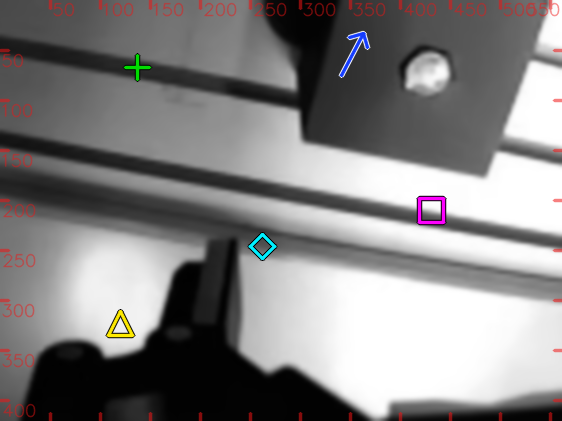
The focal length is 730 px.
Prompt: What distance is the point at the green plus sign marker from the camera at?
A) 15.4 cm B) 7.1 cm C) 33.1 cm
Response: C)

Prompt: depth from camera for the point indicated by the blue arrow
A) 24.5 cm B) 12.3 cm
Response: A)

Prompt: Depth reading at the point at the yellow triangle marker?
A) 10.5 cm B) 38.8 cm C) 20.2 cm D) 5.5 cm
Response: B)

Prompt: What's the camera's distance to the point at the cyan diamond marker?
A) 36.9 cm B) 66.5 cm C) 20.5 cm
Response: A)

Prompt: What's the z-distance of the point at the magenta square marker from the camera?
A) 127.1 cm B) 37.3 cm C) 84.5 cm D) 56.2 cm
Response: B)

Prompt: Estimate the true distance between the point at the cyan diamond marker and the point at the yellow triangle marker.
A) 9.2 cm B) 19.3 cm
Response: A)

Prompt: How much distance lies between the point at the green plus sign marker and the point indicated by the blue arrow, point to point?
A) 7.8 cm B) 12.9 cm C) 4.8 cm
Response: B)

